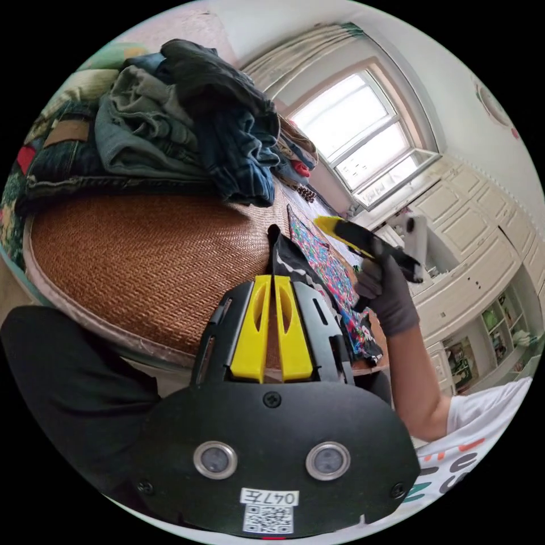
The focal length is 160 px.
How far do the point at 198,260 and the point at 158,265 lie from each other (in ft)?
0.195

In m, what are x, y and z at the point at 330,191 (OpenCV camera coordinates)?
(1.162, -1.779, 2.924)

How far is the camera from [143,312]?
0.442 ft

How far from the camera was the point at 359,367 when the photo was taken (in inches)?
17.46

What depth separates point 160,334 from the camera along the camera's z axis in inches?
5.67

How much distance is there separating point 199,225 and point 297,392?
26.0 cm

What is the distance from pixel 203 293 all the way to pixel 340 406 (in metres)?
0.198

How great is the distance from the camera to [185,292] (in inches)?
7.10

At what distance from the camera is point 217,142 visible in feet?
0.648

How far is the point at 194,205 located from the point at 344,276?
917 millimetres

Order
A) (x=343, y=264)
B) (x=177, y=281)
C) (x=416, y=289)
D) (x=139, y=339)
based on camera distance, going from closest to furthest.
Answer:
(x=139, y=339), (x=177, y=281), (x=343, y=264), (x=416, y=289)

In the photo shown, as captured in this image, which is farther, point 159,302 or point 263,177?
point 263,177

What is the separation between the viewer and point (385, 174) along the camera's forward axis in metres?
2.656

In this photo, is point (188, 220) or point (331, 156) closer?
point (188, 220)

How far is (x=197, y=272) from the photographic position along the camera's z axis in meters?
0.204

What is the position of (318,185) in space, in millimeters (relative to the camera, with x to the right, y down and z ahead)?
(878, -1832, 2811)

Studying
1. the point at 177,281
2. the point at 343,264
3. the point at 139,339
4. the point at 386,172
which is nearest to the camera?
the point at 139,339

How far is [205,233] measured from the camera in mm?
238

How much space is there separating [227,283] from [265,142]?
33.1cm

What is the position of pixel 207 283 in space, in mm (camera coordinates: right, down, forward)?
(-93, 8, 211)

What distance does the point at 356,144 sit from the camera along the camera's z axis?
2.365 metres

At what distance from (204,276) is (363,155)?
414.7cm

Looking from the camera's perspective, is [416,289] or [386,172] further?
[386,172]
